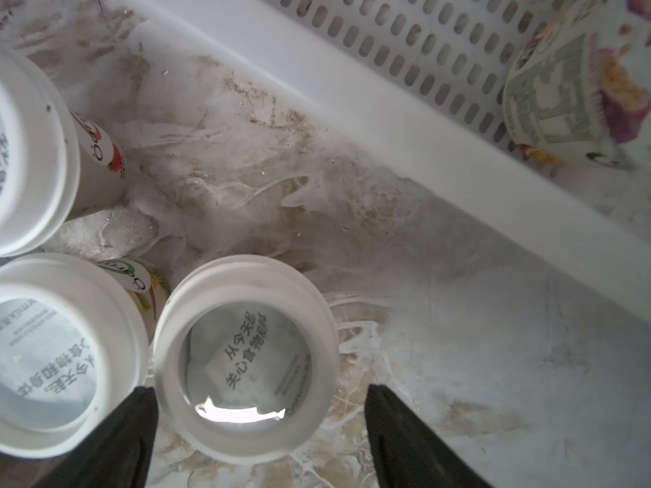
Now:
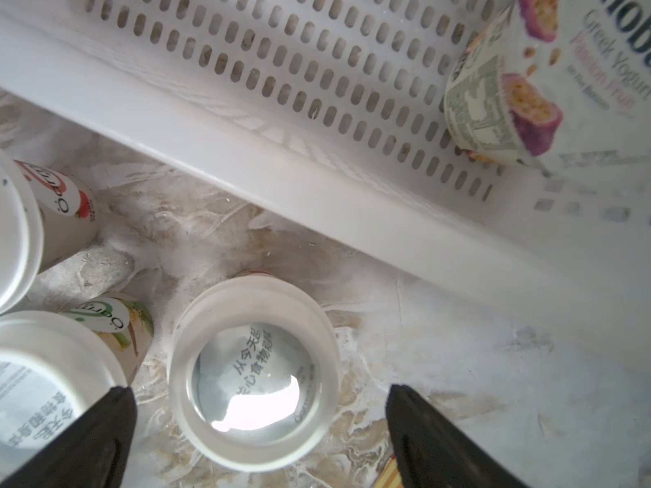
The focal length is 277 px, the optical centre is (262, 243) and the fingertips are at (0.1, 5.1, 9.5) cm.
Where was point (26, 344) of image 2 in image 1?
[53, 284]
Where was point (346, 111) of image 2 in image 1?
[399, 92]
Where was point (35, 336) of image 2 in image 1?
[62, 278]
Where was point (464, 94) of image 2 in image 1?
[533, 81]
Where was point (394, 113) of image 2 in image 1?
[449, 100]
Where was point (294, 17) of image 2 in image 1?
out of view
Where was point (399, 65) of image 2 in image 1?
[459, 49]
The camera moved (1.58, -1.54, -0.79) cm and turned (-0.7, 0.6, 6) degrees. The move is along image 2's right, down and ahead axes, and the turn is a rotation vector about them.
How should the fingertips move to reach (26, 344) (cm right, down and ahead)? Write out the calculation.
Match in image 1: (53, 284)
Lens distortion: small, but non-square pixels can throw off triangulation
Depth ≈ 10.4 cm
Right of the camera ≈ -8.9 cm
Down from the camera ≈ 3.6 cm
From the fingertips = (right, down, depth) − fingertips = (-8.9, 3.6, 10.4) − (0.1, 5.1, 9.5) = (-9.0, -1.5, 0.9) cm
Between the fingers? no
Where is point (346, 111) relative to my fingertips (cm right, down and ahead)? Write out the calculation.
Match in image 1: (399, 92)
Lens distortion: small
With the camera's turn undone = (399, 92) rotated by (0.7, -0.6, -6) degrees = (380, 75)
Shift in y = 75 − 111 = -36 px
Pixels from centre = 75 − 243 = -168 px
Depth = (focal length × move down − pixels from centre × move ahead) / shift = (277 × (-1.54) − (-168) × (-0.79)) / (-36) = (-426.58 − 132.72) / (-36) = -559.3 / (-36) = 15.5 cm
Right of the camera ≈ 4.7 cm
Down from the camera ≈ -6.9 cm
From the fingertips = (right, down, depth) − fingertips = (4.7, -6.9, 15.5) − (0.1, 5.1, 9.5) = (4.6, -12.0, 6.0) cm
Between the fingers? no
